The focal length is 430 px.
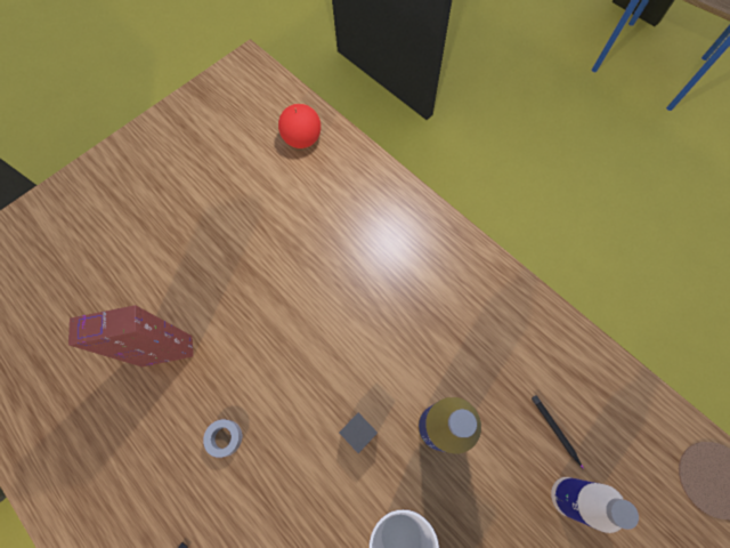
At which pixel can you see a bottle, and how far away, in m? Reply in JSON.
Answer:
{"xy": [451, 426], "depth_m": 0.485}

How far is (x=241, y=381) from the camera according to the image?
0.709 m

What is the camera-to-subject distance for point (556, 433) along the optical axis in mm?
660

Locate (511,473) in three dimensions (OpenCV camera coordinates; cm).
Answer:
(22.1, 30.0, 64.9)

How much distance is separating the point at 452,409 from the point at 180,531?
1.474 ft

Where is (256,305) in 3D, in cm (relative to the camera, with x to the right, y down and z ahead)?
(-19.1, 5.5, 75.5)

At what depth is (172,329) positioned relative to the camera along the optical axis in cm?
66.6

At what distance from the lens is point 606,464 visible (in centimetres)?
65.0

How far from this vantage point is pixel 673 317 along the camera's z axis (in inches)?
64.37

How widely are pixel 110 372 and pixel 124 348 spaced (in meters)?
0.153

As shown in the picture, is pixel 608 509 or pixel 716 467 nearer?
pixel 608 509

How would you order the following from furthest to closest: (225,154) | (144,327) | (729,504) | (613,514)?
(225,154) → (729,504) → (144,327) → (613,514)

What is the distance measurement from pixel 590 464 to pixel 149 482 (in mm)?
670

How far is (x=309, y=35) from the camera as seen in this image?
220.7cm

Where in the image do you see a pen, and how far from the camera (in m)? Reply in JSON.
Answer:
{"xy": [557, 429], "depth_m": 0.659}

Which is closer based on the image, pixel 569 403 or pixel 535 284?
pixel 569 403

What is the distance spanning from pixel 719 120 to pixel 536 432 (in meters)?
2.073

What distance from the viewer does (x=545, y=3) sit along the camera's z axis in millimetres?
2236

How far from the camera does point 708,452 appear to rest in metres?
0.647

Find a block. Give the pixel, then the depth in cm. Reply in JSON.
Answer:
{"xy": [358, 433], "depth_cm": 63.7}
